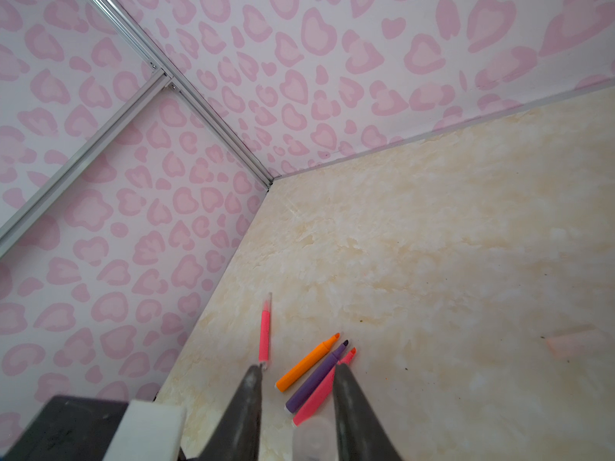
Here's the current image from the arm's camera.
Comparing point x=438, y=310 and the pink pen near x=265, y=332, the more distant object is the pink pen near x=265, y=332.
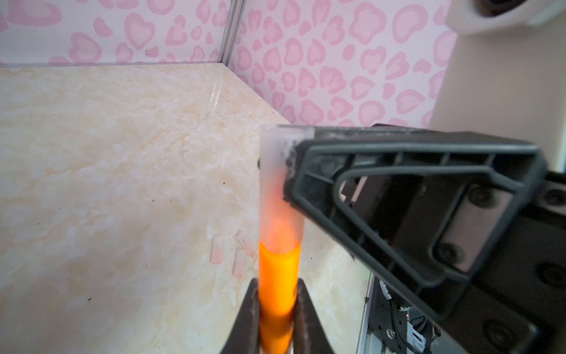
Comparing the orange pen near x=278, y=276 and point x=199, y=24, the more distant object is point x=199, y=24.
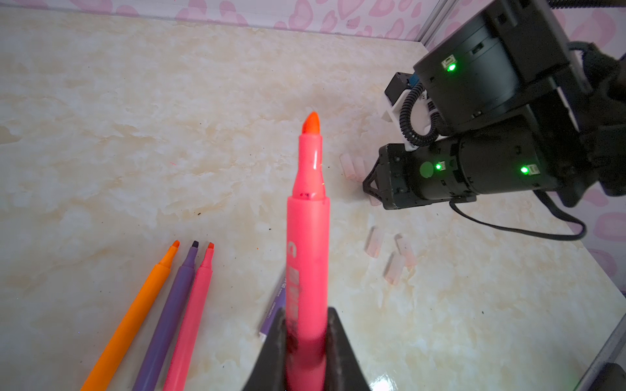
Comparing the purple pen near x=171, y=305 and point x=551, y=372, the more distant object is point x=551, y=372.
